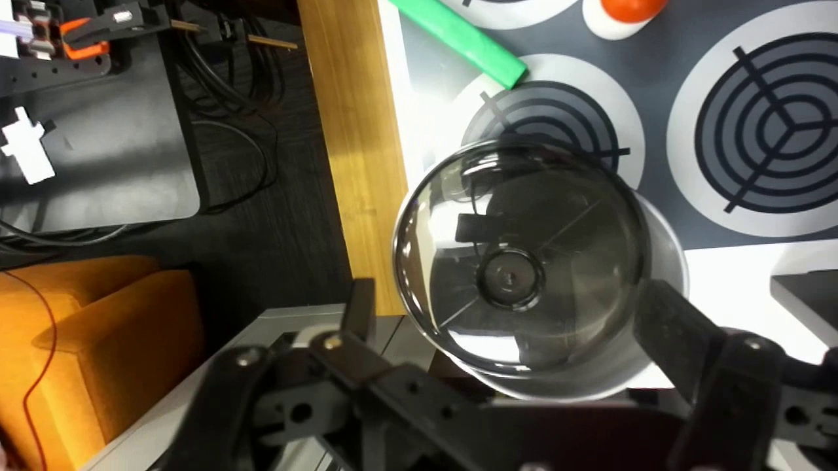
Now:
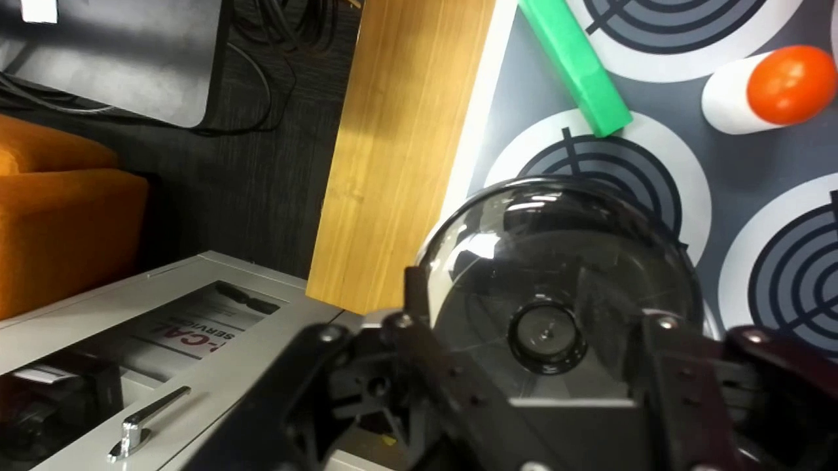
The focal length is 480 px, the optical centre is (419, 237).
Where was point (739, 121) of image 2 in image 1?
[617, 28]
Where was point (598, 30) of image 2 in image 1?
[472, 1]
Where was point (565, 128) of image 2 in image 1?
[483, 92]
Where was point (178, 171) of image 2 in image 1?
[211, 251]
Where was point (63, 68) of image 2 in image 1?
[75, 209]
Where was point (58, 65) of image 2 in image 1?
[70, 208]
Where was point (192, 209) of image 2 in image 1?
[236, 279]
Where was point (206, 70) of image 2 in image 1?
[186, 163]
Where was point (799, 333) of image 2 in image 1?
[760, 184]
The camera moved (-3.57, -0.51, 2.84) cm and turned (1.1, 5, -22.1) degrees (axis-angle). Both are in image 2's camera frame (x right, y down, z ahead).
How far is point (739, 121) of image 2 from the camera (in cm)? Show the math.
Same point in image 1: (617, 28)
Lens distortion: small
With the camera's turn undone = (617, 28) rotated by (-1.1, -5, 22.1) degrees = (628, 124)
Shift in x = 628 - 739 = -111 px
Pixels from centre = 628 - 419 = 209 px
Depth = (focal length * move right - pixels from centre * move ahead) / shift = (480 * (-3.57) - 209 * 2.84) / (-111) = (-1713.6 - 593.56) / (-111) = -2307.16 / (-111) = 20.8 cm
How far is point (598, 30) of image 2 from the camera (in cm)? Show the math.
Same point in image 1: (472, 1)
Lens distortion: small
With the camera's turn undone = (472, 1) rotated by (-1.1, -5, 22.1) degrees = (512, 44)
Shift in x = 512 - 598 = -86 px
Pixels from centre = 512 - 419 = 93 px
Depth = (focal length * move right - pixels from centre * move ahead) / shift = (480 * (-3.57) - 93 * 2.84) / (-86) = (-1713.6 - 264.12) / (-86) = -1977.72 / (-86) = 23.0 cm
